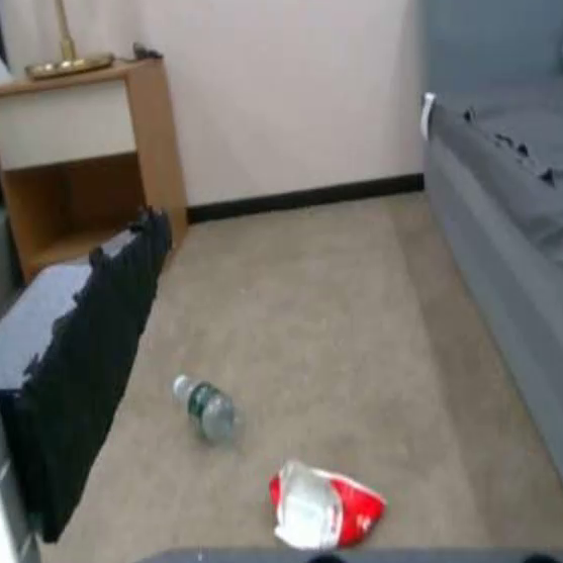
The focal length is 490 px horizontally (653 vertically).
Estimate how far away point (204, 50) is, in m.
1.588
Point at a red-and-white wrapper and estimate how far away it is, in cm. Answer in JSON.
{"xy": [326, 510], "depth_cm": 66.1}
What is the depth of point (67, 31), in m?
1.369
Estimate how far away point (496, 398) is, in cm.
84.6
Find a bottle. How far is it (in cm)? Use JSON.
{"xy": [211, 409], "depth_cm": 81.7}
